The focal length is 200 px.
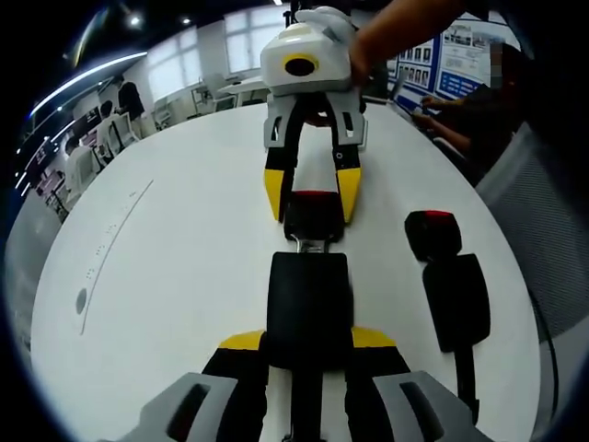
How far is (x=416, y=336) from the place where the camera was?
11.2 centimetres

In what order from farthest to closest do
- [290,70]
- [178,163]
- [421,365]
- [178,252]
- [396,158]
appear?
1. [178,163]
2. [396,158]
3. [178,252]
4. [290,70]
5. [421,365]

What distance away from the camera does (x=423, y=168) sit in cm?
25.0

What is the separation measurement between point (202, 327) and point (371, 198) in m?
0.21

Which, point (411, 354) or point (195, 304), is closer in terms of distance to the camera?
point (411, 354)

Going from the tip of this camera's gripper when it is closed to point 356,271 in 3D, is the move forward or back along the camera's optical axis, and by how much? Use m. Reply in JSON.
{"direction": "forward", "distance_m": 0.036}

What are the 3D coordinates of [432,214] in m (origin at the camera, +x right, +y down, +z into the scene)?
(0.117, -0.019, 0.148)

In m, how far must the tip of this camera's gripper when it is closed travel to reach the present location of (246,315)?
0.05

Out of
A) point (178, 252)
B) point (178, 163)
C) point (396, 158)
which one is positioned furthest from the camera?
point (178, 163)

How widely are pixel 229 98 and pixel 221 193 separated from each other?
1.90 meters

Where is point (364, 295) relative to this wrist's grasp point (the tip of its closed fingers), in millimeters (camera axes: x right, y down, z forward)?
(43, -13, 22)

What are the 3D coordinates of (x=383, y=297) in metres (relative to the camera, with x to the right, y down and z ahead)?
(0.062, 0.048, 0.135)

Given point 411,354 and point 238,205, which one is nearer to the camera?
point 411,354

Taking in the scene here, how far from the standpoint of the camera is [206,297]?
5.56 inches

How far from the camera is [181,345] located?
11.4 cm

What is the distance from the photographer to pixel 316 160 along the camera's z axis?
260 millimetres

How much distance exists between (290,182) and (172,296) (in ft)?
0.51

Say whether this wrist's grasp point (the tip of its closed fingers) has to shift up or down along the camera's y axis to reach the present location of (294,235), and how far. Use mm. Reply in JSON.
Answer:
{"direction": "up", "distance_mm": 59}

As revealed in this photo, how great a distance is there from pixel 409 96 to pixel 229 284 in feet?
8.74

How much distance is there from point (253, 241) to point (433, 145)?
39.9 cm

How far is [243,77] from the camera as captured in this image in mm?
2605

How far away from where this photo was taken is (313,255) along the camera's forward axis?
0.12 m

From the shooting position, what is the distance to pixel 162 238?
0.608 feet

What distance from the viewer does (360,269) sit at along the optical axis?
0.15 metres

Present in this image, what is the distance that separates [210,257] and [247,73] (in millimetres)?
3949

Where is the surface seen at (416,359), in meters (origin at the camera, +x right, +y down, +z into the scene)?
(0.081, 0.089, 0.101)

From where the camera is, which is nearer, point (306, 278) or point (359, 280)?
point (306, 278)
